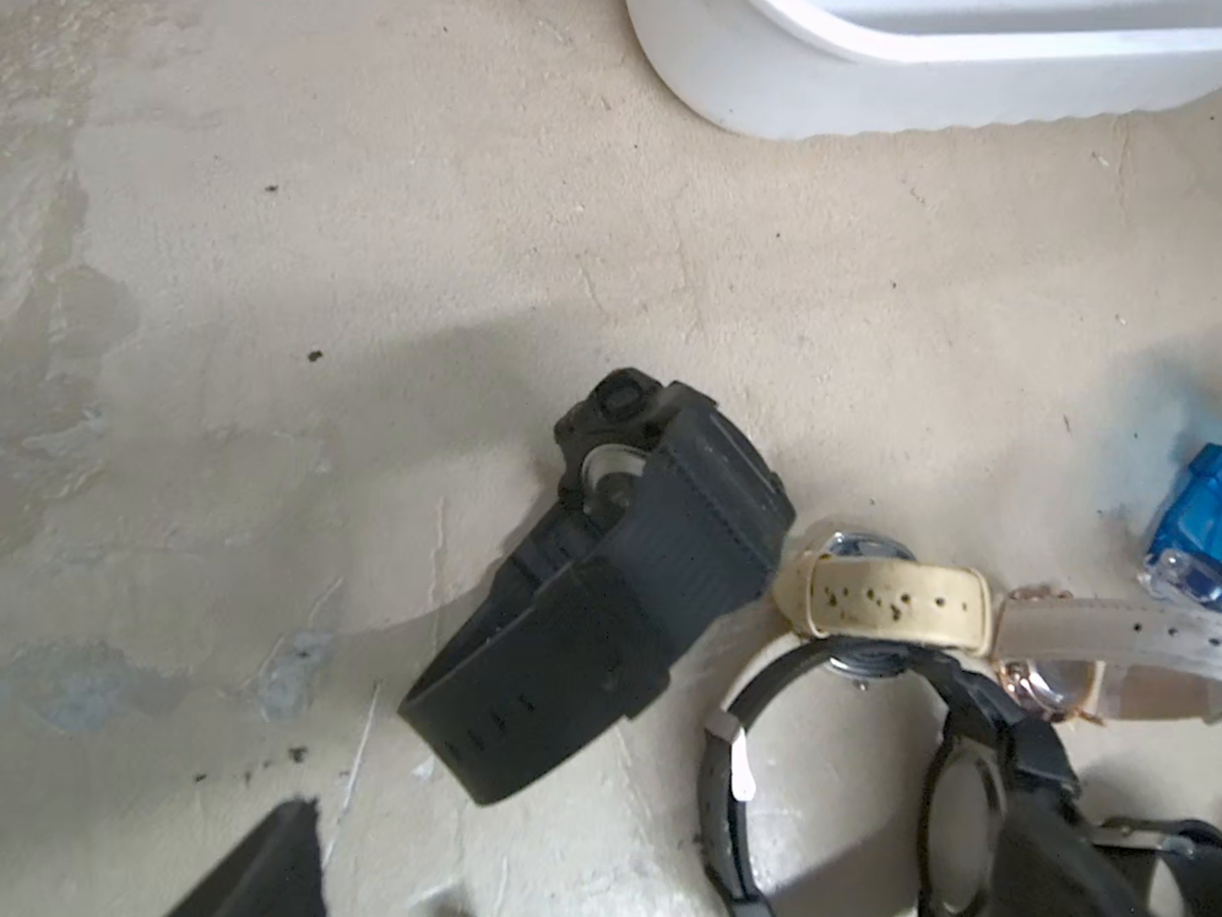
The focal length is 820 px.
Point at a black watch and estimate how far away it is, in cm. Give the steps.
Pixel: (608, 595)
Edge pixels: (422, 738), (740, 432)
Size in the image = √((740 − 422)² + (738 − 432)²) = 441 px
Real size ≈ 7.4 cm
Depth = focal length × real size ÷ size in the image = 820 × 7.4 ÷ 441 = 13.8 cm
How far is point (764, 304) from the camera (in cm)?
22.4
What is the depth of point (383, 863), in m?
0.169
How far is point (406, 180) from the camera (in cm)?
20.1
